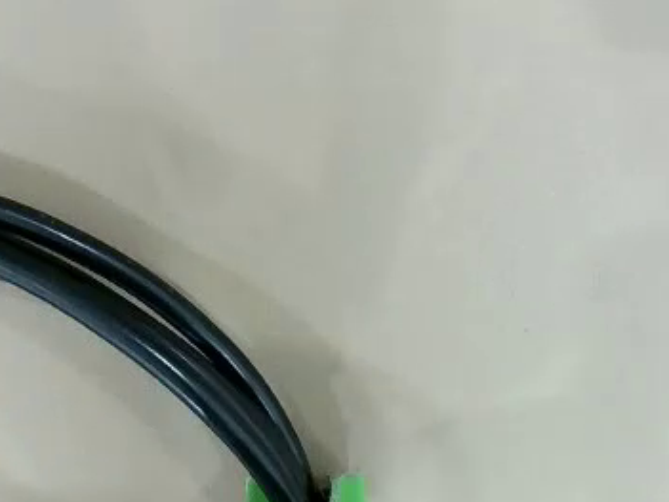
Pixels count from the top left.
Operator: How far off is pixel x=464, y=86 from whoever took this picture (centimetres)? Answer in JSON.
Robot: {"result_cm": 13.1}
Operator: What distance is pixel x=138, y=249 from the camera at (centimetres)? Answer in JSON.
Robot: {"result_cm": 13.3}
Operator: Pixel x=138, y=294 vs pixel x=555, y=365: is the first one farther from the camera? Answer in JSON.
Robot: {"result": false}
Operator: What's the range from the camera to pixel x=14, y=468 (centimetres)? Answer in JSON.
Robot: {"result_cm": 14.3}
Operator: How far is pixel x=441, y=134 located from pixel x=555, y=365 (centimetres)? Answer in JSON.
Robot: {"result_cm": 5.7}
Operator: Please give distance of pixel x=446, y=375 from pixel x=138, y=294. [centimetres] Answer in JSON.
Robot: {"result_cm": 6.7}
Operator: What distance is there between pixel x=464, y=86 and pixel x=14, y=468 (centimetres)? Answer in JSON.
Robot: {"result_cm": 12.9}
